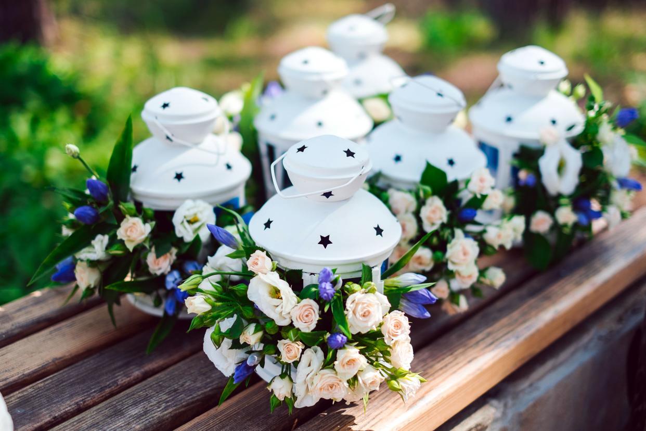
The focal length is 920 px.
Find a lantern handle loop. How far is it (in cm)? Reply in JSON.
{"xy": [309, 192], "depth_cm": 80.8}
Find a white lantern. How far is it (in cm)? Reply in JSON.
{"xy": [327, 213], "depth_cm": 81.6}
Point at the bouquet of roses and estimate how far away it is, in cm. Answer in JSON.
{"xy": [306, 328], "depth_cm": 78.0}
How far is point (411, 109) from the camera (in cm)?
97.2
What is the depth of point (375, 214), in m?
0.84
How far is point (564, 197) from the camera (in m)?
1.06
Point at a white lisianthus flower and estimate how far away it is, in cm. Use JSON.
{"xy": [307, 377], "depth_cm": 78.3}
